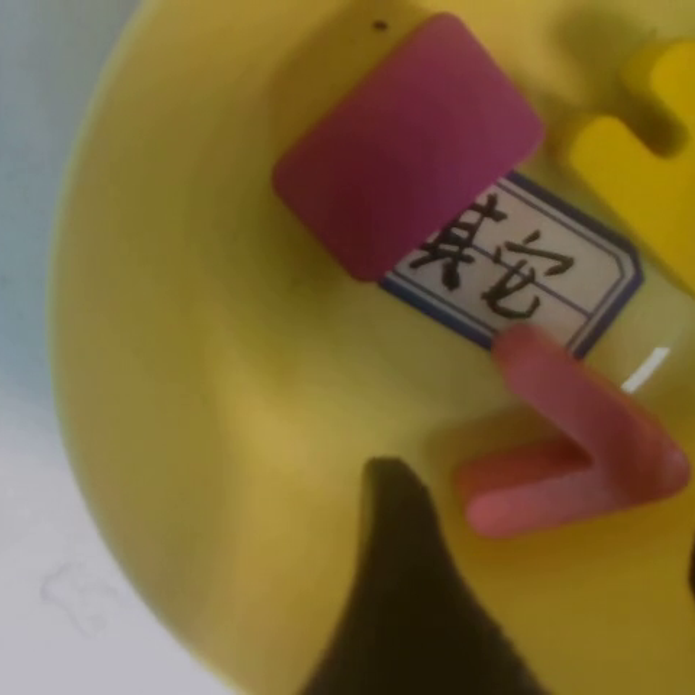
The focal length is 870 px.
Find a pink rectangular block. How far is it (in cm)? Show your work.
Position in the image: (436, 123)
Opposite edges: (310, 230), (499, 70)
Span in the image = √((499 − 310)² + (230 − 70)²) = 248 px
Physical span ≈ 3.2 cm
Depth = focal length × physical span ÷ span in the image = 870 × 3.2 ÷ 248 = 11.2 cm
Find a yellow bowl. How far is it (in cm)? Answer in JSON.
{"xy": [233, 377], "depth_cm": 14.2}
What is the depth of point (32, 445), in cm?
15.8
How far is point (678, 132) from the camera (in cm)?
11.7
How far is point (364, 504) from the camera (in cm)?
14.8
